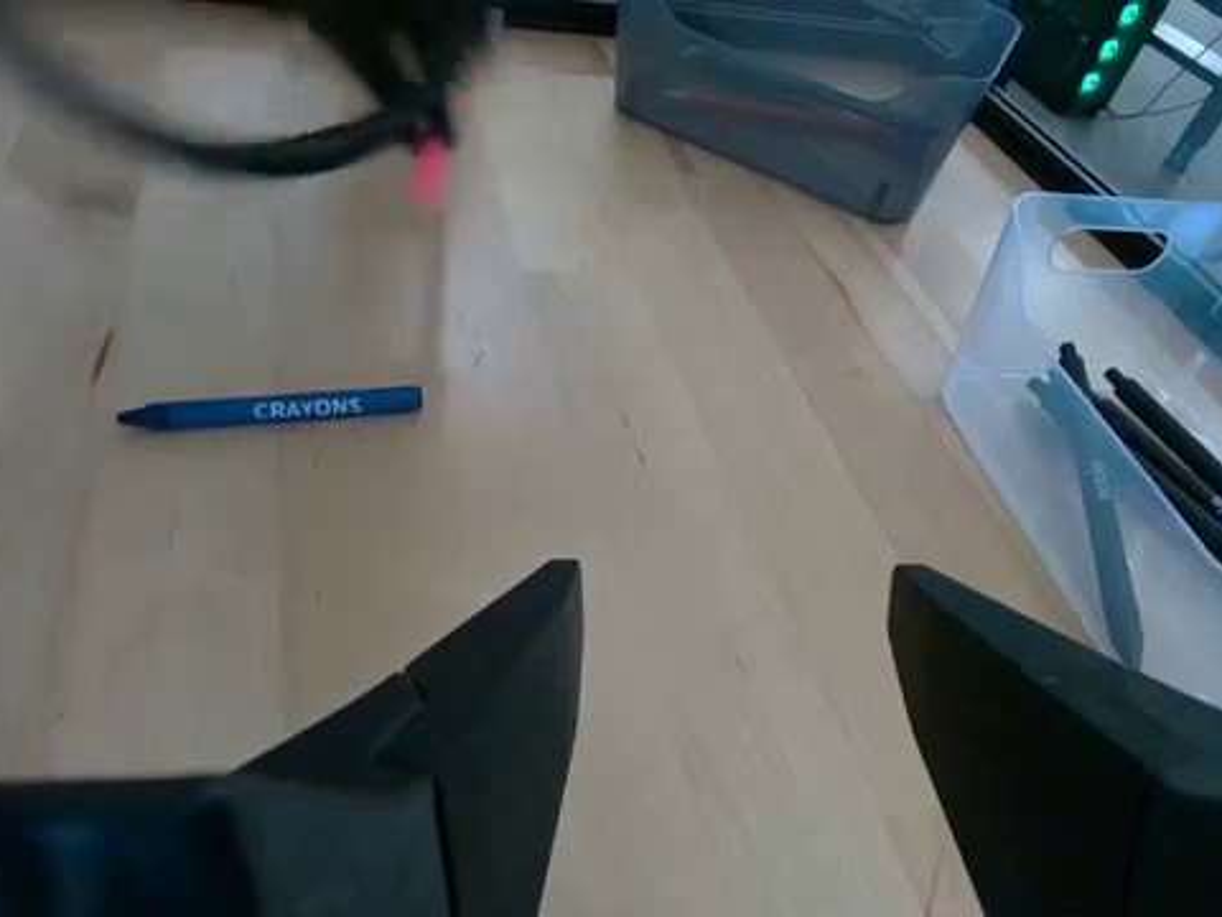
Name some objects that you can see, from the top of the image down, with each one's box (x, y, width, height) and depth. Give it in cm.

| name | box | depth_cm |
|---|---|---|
| clear plastic bin | [616, 0, 402, 222] | 40.5 |
| black pen | [1029, 380, 114, 290] | 25.5 |
| blue crayon | [117, 387, 306, 43] | 27.2 |

